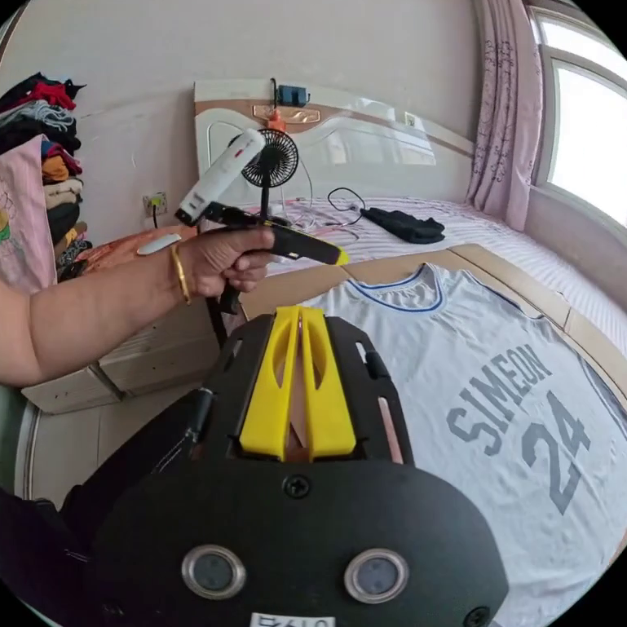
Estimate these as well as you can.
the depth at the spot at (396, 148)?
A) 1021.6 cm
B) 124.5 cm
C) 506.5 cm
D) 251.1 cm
B) 124.5 cm
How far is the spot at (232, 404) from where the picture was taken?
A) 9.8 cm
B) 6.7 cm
B) 6.7 cm
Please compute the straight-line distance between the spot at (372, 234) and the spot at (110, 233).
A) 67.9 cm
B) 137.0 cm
B) 137.0 cm
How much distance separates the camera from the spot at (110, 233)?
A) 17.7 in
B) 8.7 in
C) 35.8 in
C) 35.8 in
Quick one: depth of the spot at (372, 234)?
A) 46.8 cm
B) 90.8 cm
B) 90.8 cm
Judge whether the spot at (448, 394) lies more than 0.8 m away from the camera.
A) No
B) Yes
A) No
